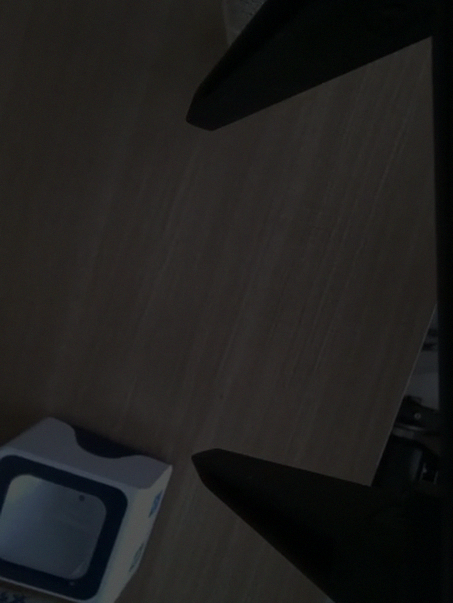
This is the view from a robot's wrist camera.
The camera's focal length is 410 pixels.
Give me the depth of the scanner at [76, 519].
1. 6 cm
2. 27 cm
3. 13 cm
2. 27 cm
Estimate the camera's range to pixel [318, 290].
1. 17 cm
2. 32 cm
2. 32 cm
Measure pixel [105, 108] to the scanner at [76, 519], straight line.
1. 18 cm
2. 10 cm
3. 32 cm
3. 32 cm
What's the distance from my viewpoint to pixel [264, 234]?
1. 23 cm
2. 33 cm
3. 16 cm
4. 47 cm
2. 33 cm
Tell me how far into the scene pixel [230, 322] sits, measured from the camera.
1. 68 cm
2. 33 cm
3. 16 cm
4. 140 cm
2. 33 cm
